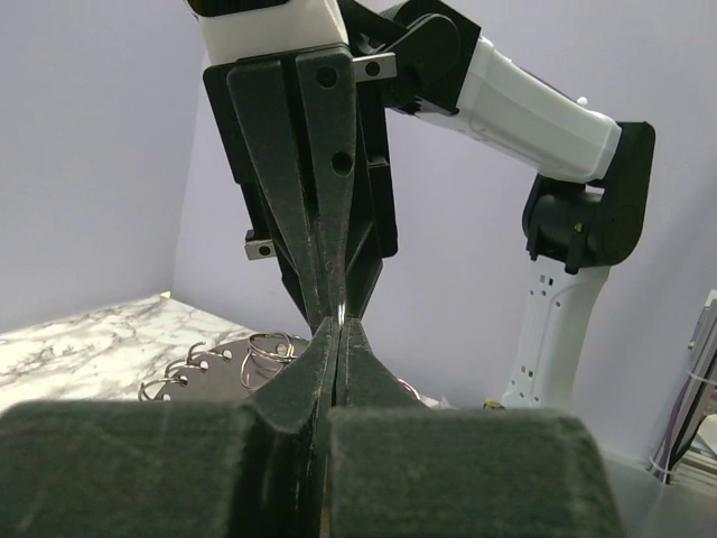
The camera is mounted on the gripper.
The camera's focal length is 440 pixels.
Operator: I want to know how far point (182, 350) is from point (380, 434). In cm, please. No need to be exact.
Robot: ~80 cm
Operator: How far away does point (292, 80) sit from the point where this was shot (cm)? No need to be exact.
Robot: ~17 cm
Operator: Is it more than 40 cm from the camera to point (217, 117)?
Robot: No
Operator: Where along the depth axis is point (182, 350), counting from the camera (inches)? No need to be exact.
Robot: ~30 in
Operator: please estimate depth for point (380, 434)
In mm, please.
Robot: ~32 mm
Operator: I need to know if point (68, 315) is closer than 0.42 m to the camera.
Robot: No
